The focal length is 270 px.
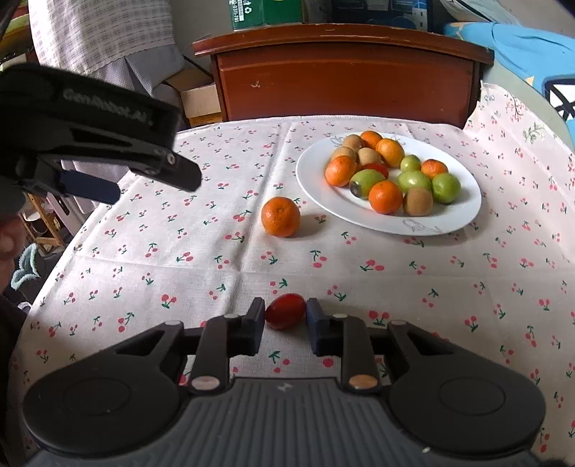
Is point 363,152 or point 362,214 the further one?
point 363,152

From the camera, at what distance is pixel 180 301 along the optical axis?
7.30 inches

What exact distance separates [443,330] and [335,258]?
0.10 meters

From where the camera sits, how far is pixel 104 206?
0.30 meters

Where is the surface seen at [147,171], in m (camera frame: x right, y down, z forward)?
(-0.064, -0.033, 0.111)

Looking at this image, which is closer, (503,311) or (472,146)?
(503,311)

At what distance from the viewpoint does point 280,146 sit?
35.2cm

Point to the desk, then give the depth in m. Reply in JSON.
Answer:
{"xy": [359, 273], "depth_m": 0.189}

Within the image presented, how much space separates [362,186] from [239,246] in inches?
4.73

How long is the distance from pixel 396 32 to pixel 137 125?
1.277 ft

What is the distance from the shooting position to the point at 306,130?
0.38 metres

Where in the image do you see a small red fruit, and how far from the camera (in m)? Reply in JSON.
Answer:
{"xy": [285, 311], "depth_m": 0.140}

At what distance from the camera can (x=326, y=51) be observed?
0.33 metres

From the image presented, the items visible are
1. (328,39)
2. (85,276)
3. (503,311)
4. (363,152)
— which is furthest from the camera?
(328,39)

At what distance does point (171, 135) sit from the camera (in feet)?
0.29

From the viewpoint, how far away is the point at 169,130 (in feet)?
0.29

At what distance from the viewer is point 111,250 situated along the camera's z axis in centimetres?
23.4

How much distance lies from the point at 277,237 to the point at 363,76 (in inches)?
12.31

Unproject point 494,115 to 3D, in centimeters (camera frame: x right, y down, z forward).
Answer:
(31.9, -19.2, 27.7)
